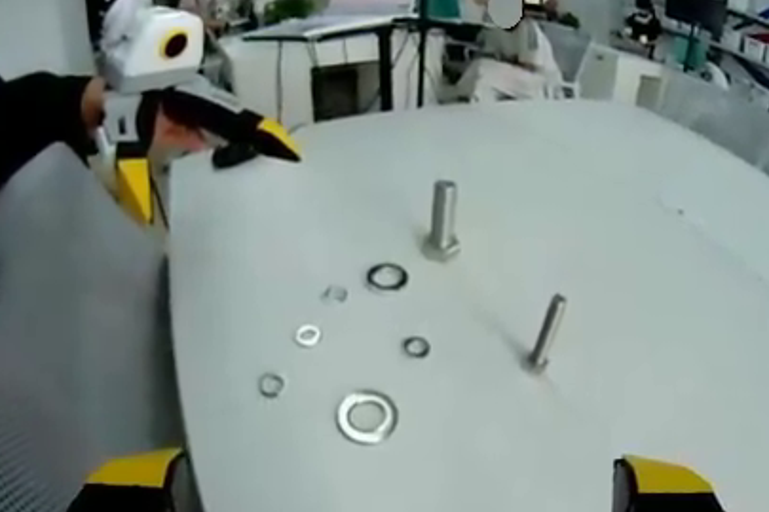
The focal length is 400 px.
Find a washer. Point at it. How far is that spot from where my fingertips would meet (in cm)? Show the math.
Where the fingertips would meet: pixel (397, 469), depth ≈ 12.5 cm
Washer: pixel (363, 399), depth ≈ 23.4 cm
Ahead = object depth - fingertip depth = 23.4 - 12.5 = 10.9 cm
Right of the fingertips ≈ -1.7 cm
Down from the fingertips ≈ 0.6 cm
Distance = √(ahead² + right² + down²) = √(10.9² + (-1.7)² + 0.6²) = 11.0 cm
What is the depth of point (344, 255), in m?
0.35
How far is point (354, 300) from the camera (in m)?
0.30
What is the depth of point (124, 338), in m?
0.24
